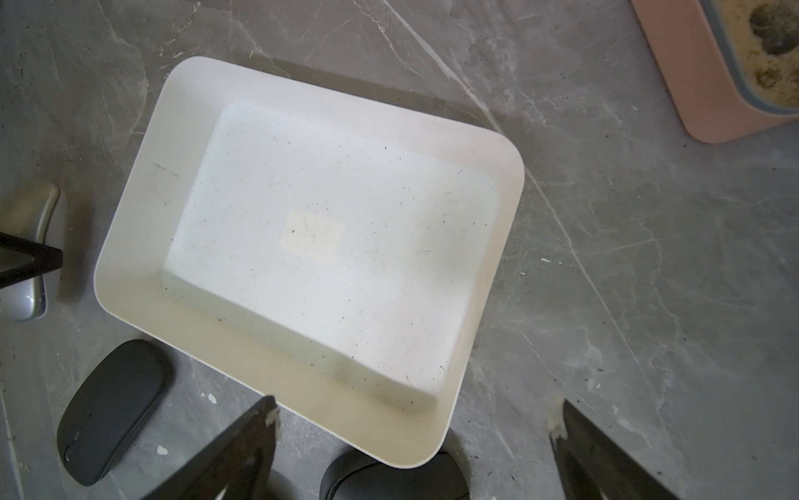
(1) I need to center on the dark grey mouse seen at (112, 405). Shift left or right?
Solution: left
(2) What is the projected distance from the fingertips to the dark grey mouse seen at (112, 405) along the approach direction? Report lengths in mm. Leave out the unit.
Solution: 86
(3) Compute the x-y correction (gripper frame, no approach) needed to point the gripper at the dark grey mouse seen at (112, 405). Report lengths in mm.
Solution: left 236, down 117
